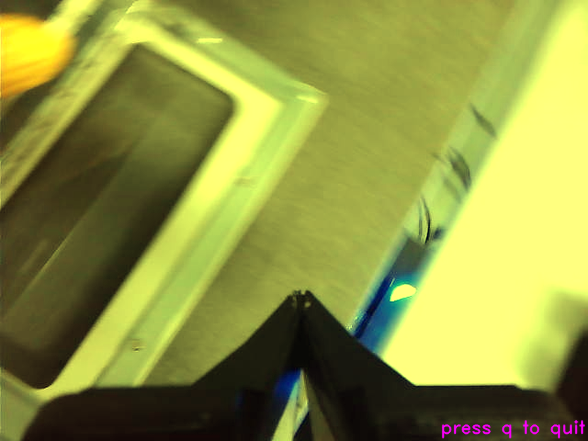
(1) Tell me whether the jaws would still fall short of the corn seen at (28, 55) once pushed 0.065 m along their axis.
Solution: Yes.
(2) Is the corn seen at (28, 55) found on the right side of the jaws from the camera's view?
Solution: No.
